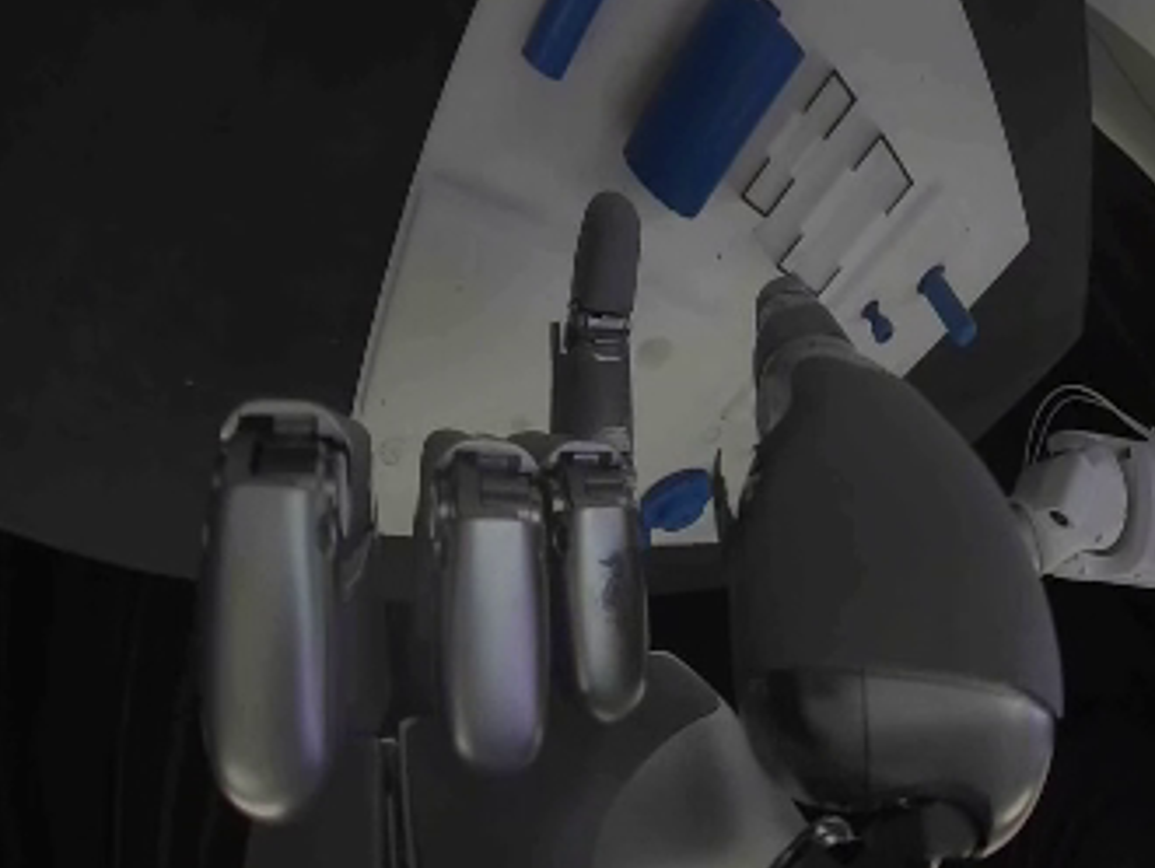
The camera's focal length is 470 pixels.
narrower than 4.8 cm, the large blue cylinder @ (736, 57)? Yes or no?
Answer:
Yes
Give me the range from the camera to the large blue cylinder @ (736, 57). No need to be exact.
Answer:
12 cm
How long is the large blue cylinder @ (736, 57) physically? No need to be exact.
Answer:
6 cm
